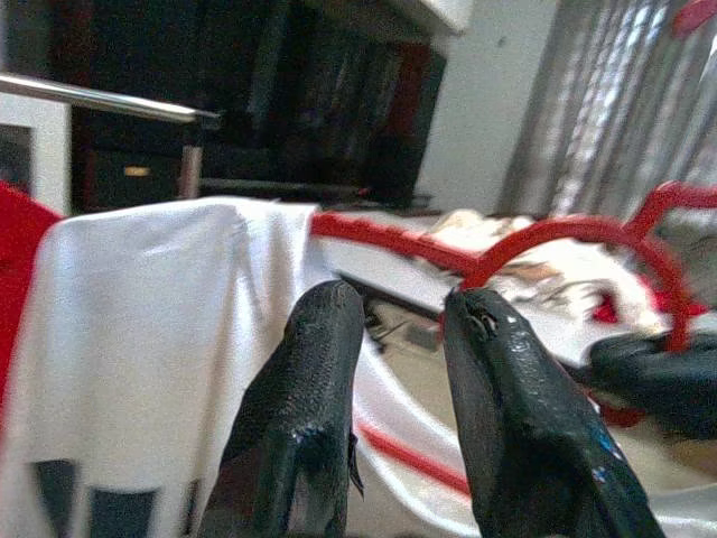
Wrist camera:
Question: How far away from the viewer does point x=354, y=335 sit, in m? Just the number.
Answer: 0.080

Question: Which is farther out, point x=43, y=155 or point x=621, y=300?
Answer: point x=43, y=155

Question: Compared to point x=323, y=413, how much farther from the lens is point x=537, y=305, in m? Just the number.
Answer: 0.747

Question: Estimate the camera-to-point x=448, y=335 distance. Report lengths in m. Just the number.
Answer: 0.090

